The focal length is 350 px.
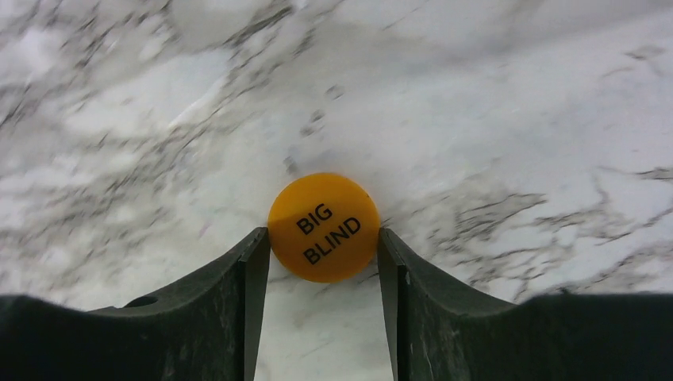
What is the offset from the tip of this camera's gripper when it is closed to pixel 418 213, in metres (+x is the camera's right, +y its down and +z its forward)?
(0.040, -0.010, 0.002)

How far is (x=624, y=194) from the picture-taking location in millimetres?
148

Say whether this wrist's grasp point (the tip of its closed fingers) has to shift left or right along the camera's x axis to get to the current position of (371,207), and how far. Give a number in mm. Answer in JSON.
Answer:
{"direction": "right", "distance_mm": 19}

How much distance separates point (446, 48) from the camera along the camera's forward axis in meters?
0.135

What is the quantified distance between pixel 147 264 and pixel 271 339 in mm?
69

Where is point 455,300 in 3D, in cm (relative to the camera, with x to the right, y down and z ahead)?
(2.5, 2.3, 7.2)

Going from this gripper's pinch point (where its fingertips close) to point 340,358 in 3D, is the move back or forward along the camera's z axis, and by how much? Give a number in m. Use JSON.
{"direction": "forward", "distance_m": 0.021}

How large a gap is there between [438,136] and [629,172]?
3.32 inches

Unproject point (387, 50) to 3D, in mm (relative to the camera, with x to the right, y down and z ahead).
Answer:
(19, -56, 136)

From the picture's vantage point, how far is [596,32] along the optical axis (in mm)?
133

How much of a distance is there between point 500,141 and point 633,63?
59 millimetres

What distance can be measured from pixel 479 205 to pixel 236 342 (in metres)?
0.112

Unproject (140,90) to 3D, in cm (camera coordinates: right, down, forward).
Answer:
(-8.2, -4.2, 14.1)

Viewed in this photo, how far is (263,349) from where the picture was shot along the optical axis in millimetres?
169

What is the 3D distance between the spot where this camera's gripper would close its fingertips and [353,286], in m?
0.030

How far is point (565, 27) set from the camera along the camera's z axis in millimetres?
133

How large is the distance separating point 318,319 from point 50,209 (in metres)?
0.132

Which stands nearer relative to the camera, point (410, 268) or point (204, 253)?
point (410, 268)

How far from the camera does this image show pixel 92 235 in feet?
0.514

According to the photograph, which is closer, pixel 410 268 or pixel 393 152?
pixel 410 268

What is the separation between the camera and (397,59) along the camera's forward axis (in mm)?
137

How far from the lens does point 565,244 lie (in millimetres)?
154

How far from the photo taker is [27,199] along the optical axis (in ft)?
0.502

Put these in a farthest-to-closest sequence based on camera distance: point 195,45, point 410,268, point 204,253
point 204,253 > point 195,45 > point 410,268

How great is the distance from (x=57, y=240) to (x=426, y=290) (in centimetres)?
16.9

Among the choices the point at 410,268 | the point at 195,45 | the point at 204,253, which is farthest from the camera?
the point at 204,253

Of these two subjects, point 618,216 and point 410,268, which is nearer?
point 410,268
